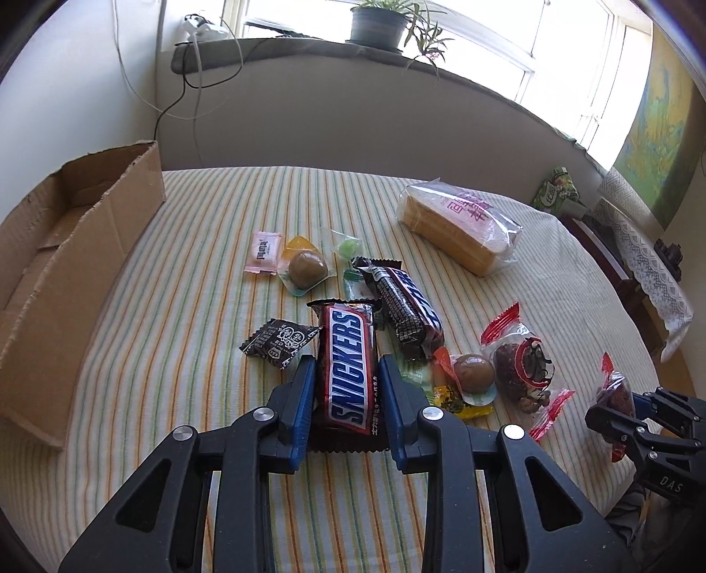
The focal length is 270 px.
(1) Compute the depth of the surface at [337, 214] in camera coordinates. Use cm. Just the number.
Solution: 24.3
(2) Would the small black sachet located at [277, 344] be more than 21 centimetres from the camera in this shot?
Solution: no
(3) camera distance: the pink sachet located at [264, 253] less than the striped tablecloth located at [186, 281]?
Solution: no
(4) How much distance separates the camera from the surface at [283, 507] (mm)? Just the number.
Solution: 89
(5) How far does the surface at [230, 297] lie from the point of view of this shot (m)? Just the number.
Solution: 0.161
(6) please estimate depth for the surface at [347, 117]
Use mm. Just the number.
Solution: 523
